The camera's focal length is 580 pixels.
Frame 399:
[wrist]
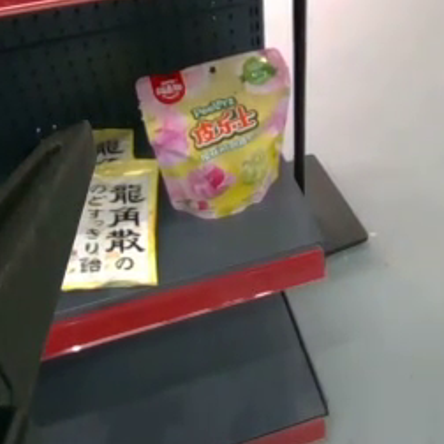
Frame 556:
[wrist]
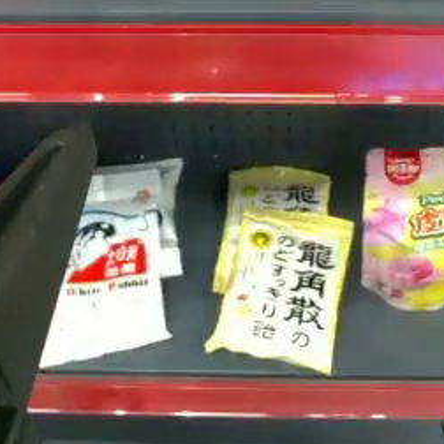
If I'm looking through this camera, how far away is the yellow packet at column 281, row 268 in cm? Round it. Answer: Approx. 66 cm.
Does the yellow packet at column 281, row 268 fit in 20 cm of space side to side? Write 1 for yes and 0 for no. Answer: 1
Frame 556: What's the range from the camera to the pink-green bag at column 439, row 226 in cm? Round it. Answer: Approx. 58 cm.
